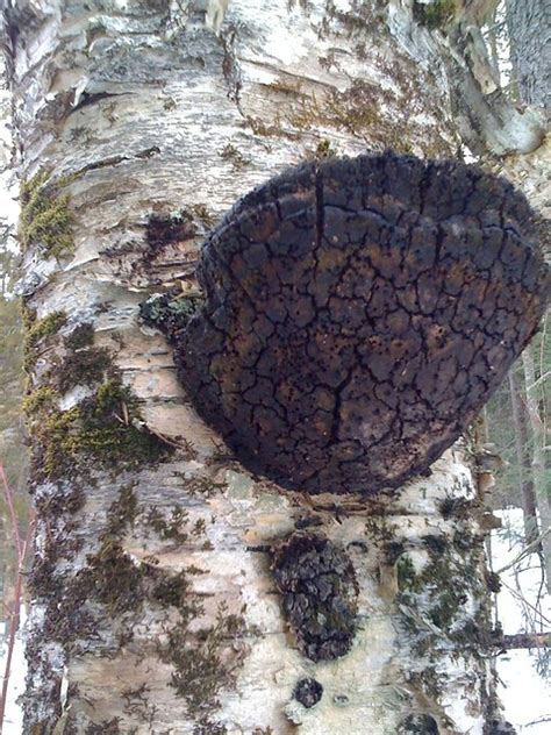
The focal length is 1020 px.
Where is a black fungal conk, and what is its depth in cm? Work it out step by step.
Position in the image: (362, 318)
Endpoints: (215, 426), (522, 195)
Apparent span = √((522 − 215)² + (426 − 195)²) = 384 px
Physical span ≈ 28.0 cm
Distance from the camera = focal length × physical span ÷ apparent span = 1020 × 28.0 ÷ 384 = 74.4 cm
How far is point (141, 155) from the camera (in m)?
0.904
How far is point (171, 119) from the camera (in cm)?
91.1
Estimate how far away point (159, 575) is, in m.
0.794
